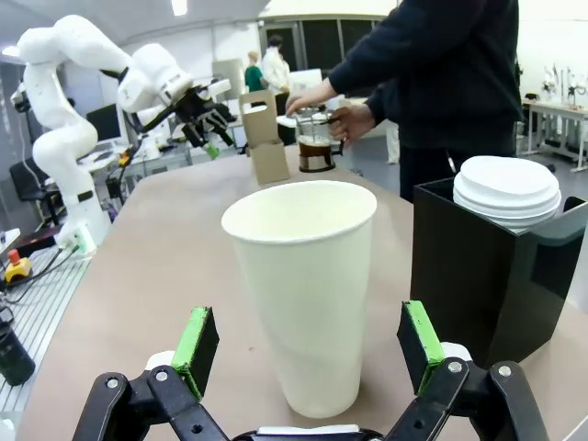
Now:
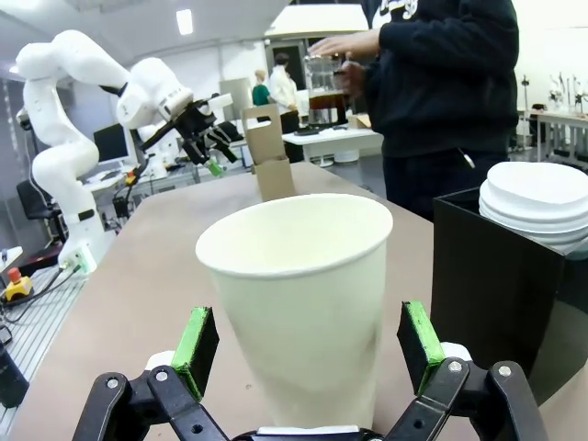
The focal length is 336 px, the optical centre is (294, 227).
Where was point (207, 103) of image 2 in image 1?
[206, 88]
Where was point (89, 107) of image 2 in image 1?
[81, 87]
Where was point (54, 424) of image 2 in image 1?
[70, 392]
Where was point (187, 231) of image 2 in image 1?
[186, 212]
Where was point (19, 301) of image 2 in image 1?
[19, 282]
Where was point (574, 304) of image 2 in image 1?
[533, 280]
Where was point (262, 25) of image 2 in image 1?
[256, 7]
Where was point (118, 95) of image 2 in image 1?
[119, 79]
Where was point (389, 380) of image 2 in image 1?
[374, 345]
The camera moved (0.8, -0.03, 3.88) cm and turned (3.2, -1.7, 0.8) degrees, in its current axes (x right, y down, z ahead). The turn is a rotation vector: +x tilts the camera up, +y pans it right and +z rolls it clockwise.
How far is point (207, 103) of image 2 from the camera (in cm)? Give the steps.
In image 1: (206, 88)
Lens distortion: too large to triangulate
Depth by eye ≈ 69.4 cm
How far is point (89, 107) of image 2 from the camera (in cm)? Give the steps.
In image 1: (81, 87)
Lens distortion: too large to triangulate
Depth by eye ≈ 549.0 cm
